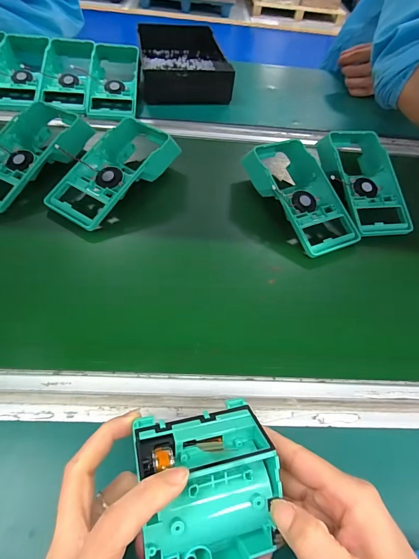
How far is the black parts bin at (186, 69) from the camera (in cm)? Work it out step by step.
Opposite edges: (140, 68), (234, 69)
Actual size ≈ 18.6 cm
Apparent size = √((234 - 140)² + (69 - 68)²) = 94 px
Focal length ≈ 320 px
Distance = focal length · actual size / apparent size = 320 · 18.6 / 94 = 63.3 cm
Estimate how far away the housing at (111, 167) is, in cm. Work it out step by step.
Opposite edges: (67, 220), (158, 130)
Actual size ≈ 16.6 cm
Apparent size = √((158 - 67)² + (220 - 130)²) = 128 px
Distance = focal length · actual size / apparent size = 320 · 16.6 / 128 = 41.5 cm
